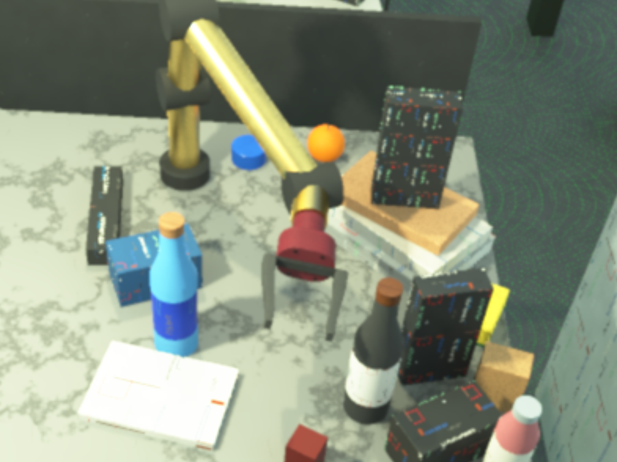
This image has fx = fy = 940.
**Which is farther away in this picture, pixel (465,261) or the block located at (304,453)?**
Pixel (465,261)

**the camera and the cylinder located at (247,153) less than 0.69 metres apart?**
Nope

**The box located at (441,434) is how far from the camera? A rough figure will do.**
1.1 metres

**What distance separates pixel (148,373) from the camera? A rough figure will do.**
1.2 metres

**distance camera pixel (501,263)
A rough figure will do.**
2.5 metres

